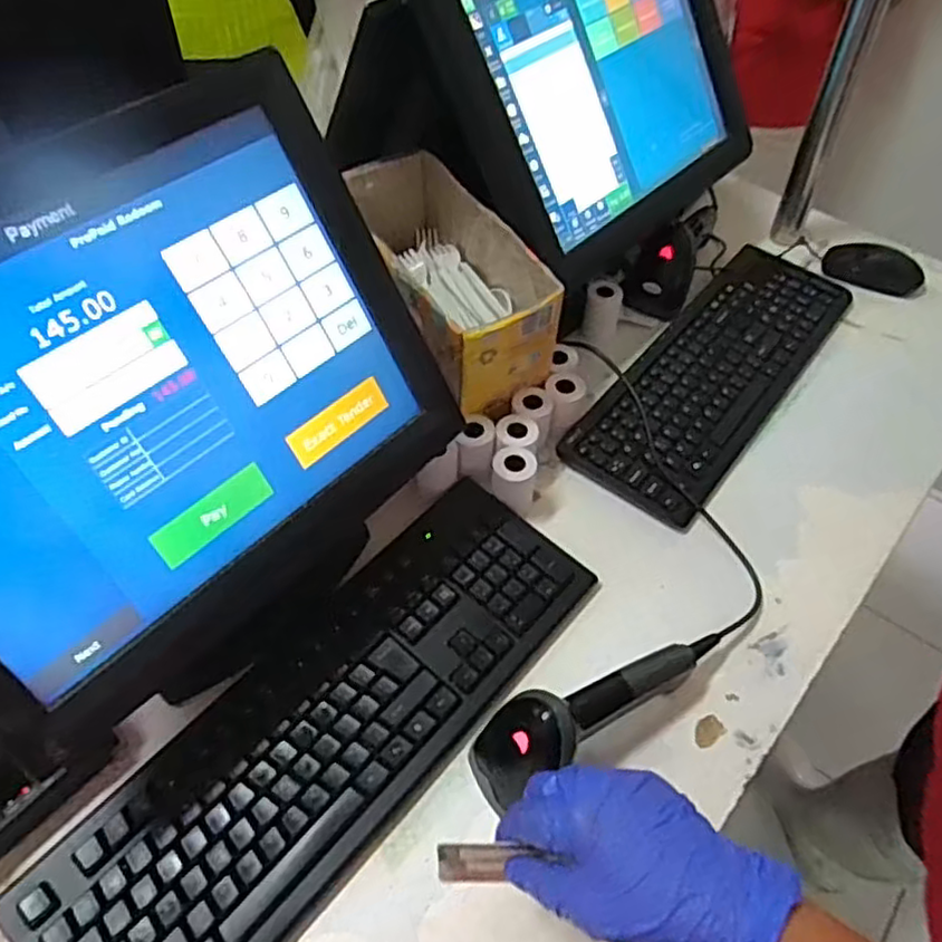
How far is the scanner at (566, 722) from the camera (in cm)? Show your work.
Edges: (489, 803), (716, 634)
Physical size ≈ 20.2 cm
Size in the image = √((716 − 489)² + (803 − 634)²) = 283 px
Focal length ≈ 740 px
Depth = focal length × physical size / size in the image = 740 × 20.2 / 283 = 52.8 cm
